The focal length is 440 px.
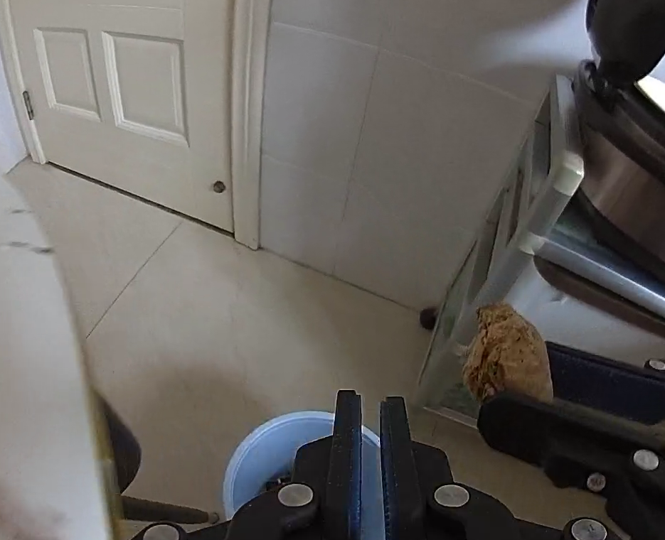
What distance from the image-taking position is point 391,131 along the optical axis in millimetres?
778

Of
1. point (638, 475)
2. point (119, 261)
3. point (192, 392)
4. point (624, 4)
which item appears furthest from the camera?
point (119, 261)

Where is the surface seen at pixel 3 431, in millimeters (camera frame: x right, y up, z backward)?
(-143, -65, -145)

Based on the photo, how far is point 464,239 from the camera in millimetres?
880

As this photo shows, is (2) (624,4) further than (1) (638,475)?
Yes

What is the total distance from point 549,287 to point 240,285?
76.8cm

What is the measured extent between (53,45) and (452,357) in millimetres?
1244

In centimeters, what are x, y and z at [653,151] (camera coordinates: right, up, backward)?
(28.0, 11.1, -31.5)

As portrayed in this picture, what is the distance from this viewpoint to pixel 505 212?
668 mm

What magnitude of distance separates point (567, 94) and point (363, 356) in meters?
0.710

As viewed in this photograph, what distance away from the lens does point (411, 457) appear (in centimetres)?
9.5

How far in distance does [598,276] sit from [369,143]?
0.507 meters

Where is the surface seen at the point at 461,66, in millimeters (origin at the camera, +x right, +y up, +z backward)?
(195, 324, -636)

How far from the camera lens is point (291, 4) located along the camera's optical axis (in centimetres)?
67.0

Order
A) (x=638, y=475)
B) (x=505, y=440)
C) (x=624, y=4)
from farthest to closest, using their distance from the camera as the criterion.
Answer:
(x=624, y=4) > (x=505, y=440) > (x=638, y=475)

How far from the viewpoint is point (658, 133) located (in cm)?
31.5

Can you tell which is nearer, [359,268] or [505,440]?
[505,440]

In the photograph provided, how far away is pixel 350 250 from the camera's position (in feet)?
3.452

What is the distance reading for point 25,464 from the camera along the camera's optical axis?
0.139 m

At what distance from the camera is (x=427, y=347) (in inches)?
40.87

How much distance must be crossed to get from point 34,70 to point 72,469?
1.379m

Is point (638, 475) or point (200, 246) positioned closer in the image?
point (638, 475)

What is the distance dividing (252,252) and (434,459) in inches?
43.53
